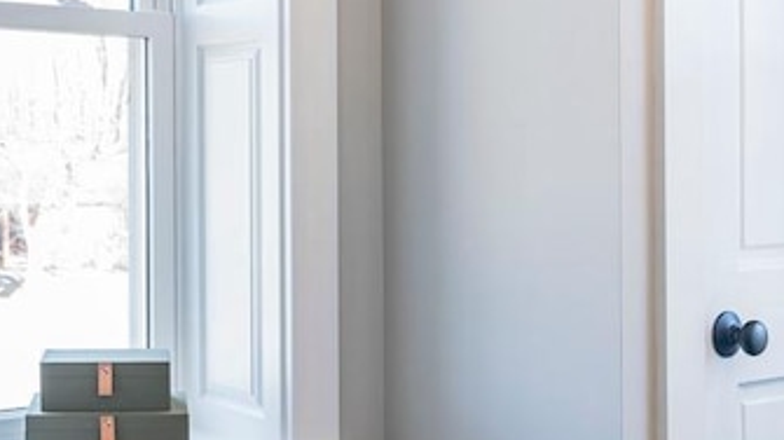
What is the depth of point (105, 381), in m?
2.008
